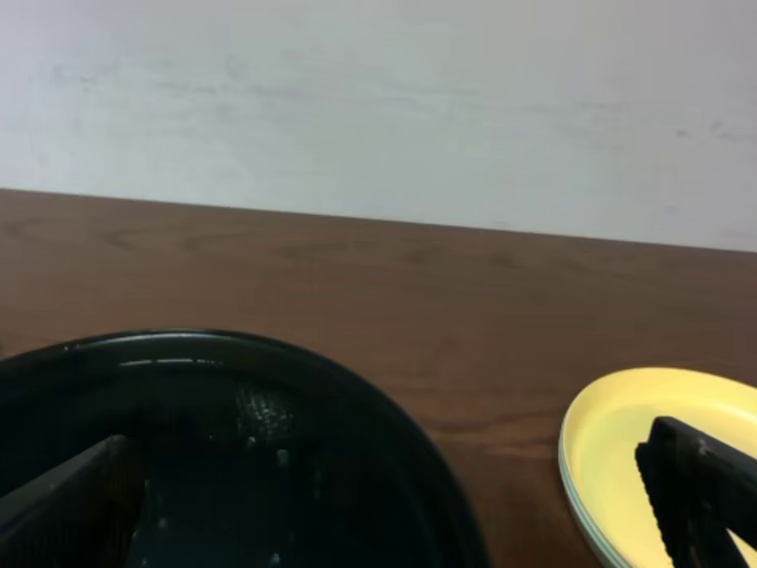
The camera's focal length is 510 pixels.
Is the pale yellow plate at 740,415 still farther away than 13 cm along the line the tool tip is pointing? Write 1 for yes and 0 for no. 1
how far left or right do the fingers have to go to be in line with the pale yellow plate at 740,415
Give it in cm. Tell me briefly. From here, 24.0 cm to the right.
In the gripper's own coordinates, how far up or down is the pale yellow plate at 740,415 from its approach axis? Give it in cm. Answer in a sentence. It's 15.0 cm down.
